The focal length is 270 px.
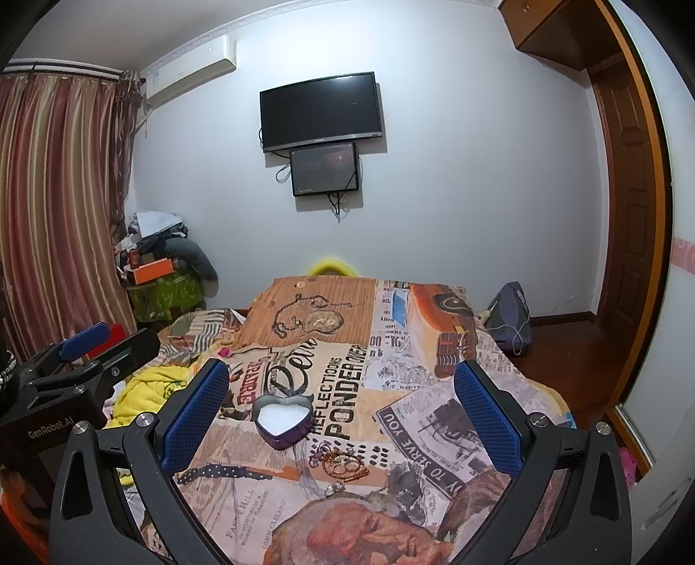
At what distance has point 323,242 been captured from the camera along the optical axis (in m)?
1.674

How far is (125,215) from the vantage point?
1.718 m

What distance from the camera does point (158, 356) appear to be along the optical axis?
2.845 ft

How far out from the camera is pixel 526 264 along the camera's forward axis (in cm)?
147.8

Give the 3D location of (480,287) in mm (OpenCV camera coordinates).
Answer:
(926, 0, 1590)

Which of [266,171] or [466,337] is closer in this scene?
[466,337]

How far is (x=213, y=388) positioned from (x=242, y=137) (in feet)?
6.153

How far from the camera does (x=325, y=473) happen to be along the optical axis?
0.312 meters

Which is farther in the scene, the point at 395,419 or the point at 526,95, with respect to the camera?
the point at 526,95

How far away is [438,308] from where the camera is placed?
2.762ft

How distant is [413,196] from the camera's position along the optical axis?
1489 mm

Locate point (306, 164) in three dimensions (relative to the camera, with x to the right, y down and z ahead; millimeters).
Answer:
(-194, -726, 1458)

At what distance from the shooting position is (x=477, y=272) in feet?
5.123

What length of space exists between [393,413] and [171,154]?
2.252 meters

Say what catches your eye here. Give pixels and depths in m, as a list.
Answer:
- printed bedspread [391, 348]: 0.681 m
- heart-shaped tin [283, 418]: 0.390 m

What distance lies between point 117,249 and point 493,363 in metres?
2.360

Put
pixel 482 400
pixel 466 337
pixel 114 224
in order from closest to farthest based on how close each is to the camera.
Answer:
pixel 482 400
pixel 466 337
pixel 114 224

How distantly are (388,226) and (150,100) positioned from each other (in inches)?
87.89
